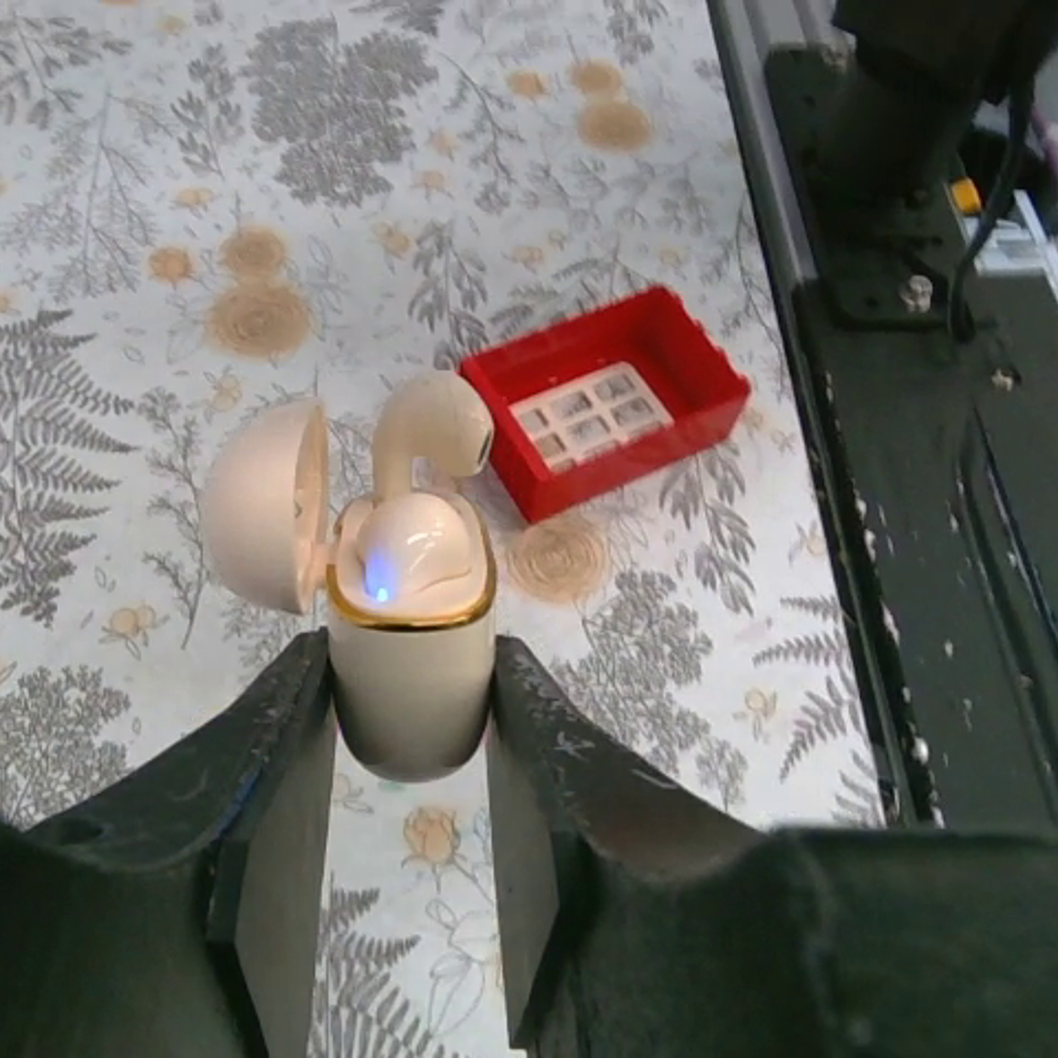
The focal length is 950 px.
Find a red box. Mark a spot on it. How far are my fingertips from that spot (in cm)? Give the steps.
Where the fingertips would meet: pixel (409, 658), depth ≈ 14.9 cm
Red box: pixel (565, 380), depth ≈ 40.7 cm
Forward = object depth − fingertip depth = 40.7 − 14.9 = 25.8 cm
Right of the fingertips ≈ 6.3 cm
Down from the fingertips ≈ -8.7 cm
Straight-line distance = √(forward² + right² + down²) = √(25.8² + 6.3² + (-8.7)²) = 27.9 cm
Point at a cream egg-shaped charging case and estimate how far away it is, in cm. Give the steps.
Pixel: (402, 571)
Edge pixels: (254, 421), (484, 723)
Apparent size = √((484 − 254)² + (723 − 421)²) = 380 px
Real size ≈ 5.0 cm
Distance from the camera = focal length × real size ÷ apparent size = 950 × 5.0 ÷ 380 = 12.5 cm
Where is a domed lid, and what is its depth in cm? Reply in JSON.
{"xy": [265, 483], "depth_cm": 11.7}
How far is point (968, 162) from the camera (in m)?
0.491
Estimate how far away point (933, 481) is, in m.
0.386
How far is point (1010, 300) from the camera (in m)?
0.433
